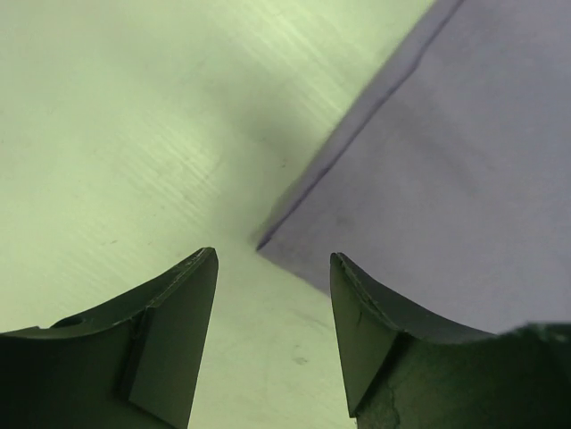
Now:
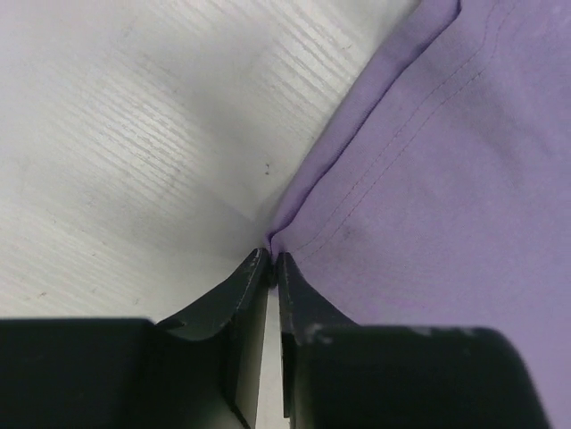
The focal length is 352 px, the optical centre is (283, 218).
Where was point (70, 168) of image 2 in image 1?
[149, 150]
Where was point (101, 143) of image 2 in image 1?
[172, 135]
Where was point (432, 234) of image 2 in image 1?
[406, 228]
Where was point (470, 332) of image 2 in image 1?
on the gripper
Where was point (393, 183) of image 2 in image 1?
[376, 184]
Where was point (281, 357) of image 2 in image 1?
on the gripper
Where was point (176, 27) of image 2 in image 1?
[232, 63]
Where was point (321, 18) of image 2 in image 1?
[328, 63]
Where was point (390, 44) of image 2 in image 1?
[375, 83]
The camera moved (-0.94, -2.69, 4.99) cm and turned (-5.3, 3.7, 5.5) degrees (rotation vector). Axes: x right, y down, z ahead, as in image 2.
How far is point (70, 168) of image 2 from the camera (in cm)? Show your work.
In image 1: (149, 150)
Lens distortion: small
Corrected for the turn = (149, 150) rotated by (5.3, -3.7, -5.5) degrees = (111, 128)
Parallax in x = 111 - 70 = 41 px
Pixels from centre = 111 - 283 = -172 px
Depth = (focal length * move right - pixels from centre * move ahead) / parallax = (352 * (-0.94) - (-172) * 4.99) / 41 = (-330.88 - (-858.28)) / 41 = 527.4 / 41 = 12.9 cm
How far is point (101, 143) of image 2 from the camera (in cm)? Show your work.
In image 1: (172, 135)
Lens distortion: small
Corrected for the turn = (172, 135) rotated by (5.3, -3.7, -5.5) degrees = (134, 110)
Parallax in x = 134 - 101 = 33 px
Pixels from centre = 134 - 283 = -149 px
Depth = (focal length * move right - pixels from centre * move ahead) / parallax = (352 * (-0.94) - (-149) * 4.99) / 33 = (-330.88 - (-743.51)) / 33 = 412.63 / 33 = 12.5 cm
